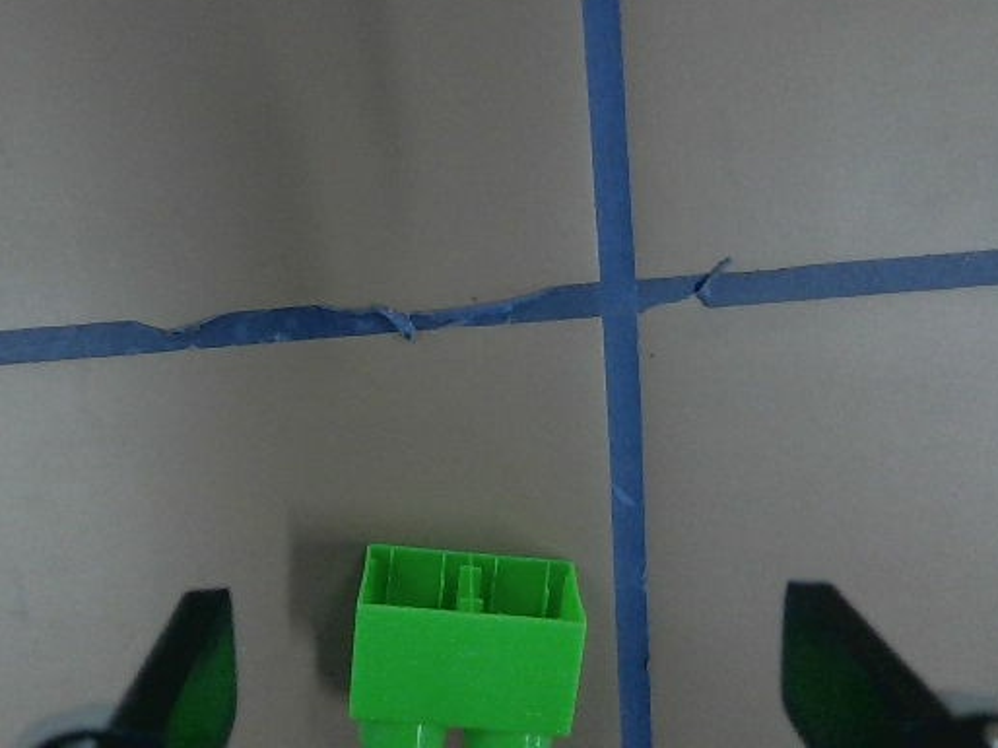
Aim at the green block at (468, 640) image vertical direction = down
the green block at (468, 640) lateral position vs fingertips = left by 4mm
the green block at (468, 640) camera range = 243mm
